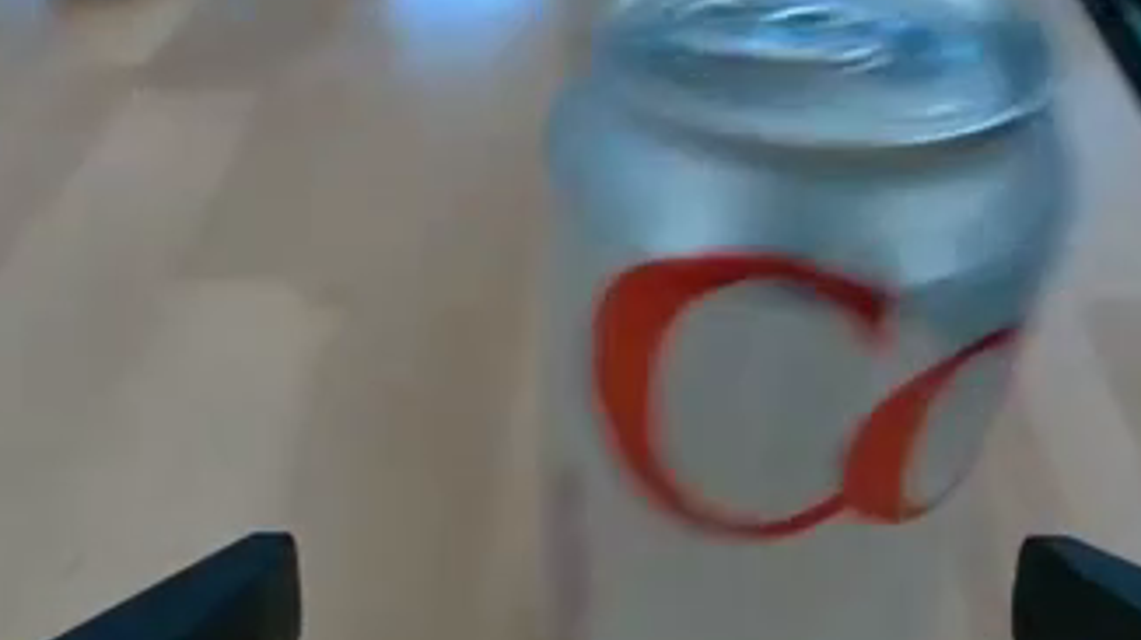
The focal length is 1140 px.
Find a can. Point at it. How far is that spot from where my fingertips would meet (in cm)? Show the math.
Where the fingertips would meet: pixel (650, 581), depth ≈ 11.0 cm
Can: pixel (810, 201), depth ≈ 12.1 cm
Forward = object depth − fingertip depth = 12.1 − 11.0 = 1.1 cm
Right of the fingertips ≈ 1.8 cm
Down from the fingertips ≈ -3.8 cm
Distance = √(forward² + right² + down²) = √(1.1² + 1.8² + (-3.8)²) = 4.3 cm
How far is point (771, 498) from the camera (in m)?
0.141
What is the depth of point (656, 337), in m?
0.127
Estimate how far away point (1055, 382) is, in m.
0.265
